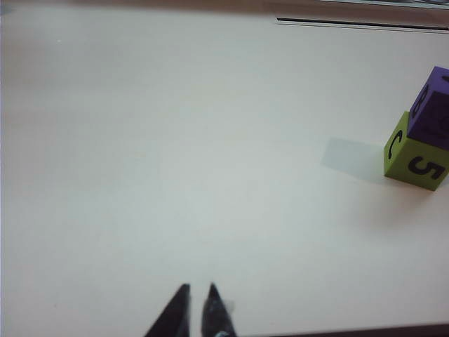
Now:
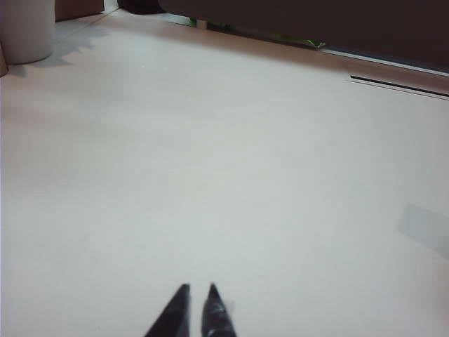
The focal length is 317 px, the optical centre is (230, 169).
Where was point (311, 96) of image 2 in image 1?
[239, 46]
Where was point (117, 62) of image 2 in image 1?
[29, 40]
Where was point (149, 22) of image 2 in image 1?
out of view
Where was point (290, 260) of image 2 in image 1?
[228, 211]
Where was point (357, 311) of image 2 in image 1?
[288, 242]
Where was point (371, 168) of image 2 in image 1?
[299, 111]
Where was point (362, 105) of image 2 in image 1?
[290, 48]
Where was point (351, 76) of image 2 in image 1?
[278, 19]
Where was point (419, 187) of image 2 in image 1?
[343, 121]
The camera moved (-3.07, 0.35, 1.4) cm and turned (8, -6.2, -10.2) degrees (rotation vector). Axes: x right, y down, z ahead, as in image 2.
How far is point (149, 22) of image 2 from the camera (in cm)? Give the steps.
In image 1: out of view, so can't triangulate
Depth by eye ≈ 69.5 cm
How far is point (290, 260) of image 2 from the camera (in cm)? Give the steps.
In image 1: (228, 211)
Lens distortion: small
Without the rotation = (228, 211) rotated by (-8, 6.2, 10.2) degrees = (251, 259)
Parallax in x = 251 - 290 = -39 px
Pixels from centre = 251 - 230 = 21 px
Depth = (focal length × move right - pixels from centre × move ahead) / parallax = (317 × (-3.07) - 21 × 1.4) / (-39) = (-973.19 - 29.4) / (-39) = -1002.59 / (-39) = 25.7 cm
